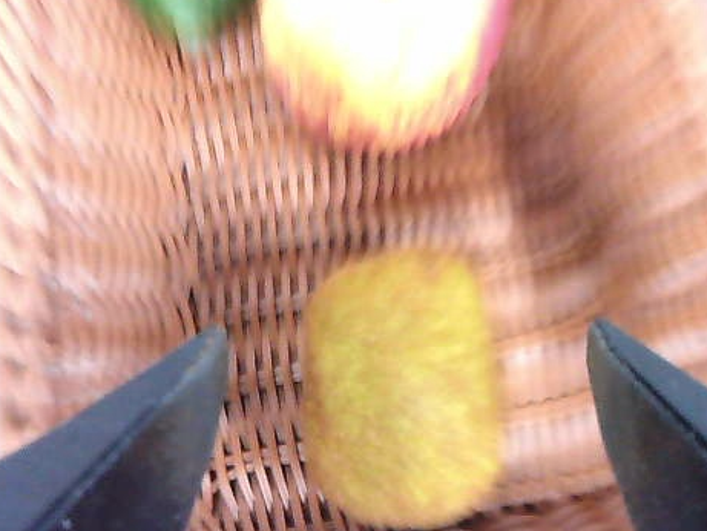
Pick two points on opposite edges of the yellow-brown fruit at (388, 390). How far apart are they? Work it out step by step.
Real span: about 5.1 cm
Edge pixels: (304, 393), (502, 386)
Span in pixels = sqrt((502 - 304)^2 + (393 - 386)^2) = 198 px
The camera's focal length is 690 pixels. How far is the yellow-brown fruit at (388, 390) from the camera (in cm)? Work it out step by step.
Distance = focal length * real span / span in pixels = 690 * 5.1 / 198 = 17.8 cm
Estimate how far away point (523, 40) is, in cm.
25.7
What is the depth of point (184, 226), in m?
0.230
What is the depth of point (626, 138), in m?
0.216
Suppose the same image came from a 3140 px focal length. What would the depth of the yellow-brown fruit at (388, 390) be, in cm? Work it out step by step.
Distance = focal length * real span / span in pixels = 3140 * 5.1 / 198 = 80.9 cm
